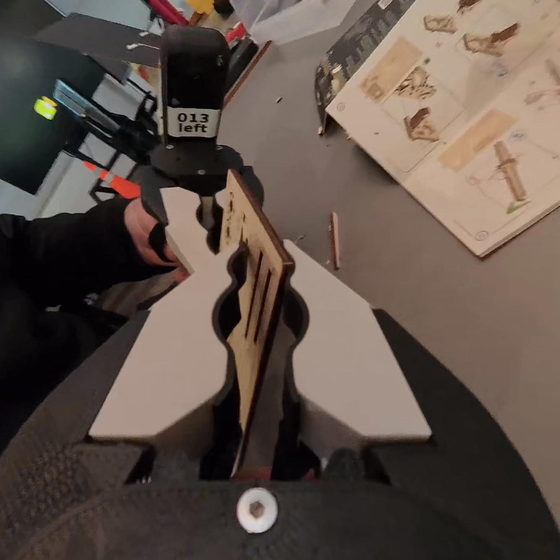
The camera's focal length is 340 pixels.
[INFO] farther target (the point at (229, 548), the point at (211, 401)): The point at (211, 401).
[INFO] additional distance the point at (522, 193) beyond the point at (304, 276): 3.1 in.
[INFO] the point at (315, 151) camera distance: 13.9 in.
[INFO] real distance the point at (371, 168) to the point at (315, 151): 3.6 in.
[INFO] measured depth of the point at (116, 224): 13.3 in.
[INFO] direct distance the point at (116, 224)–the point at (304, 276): 11.6 in.
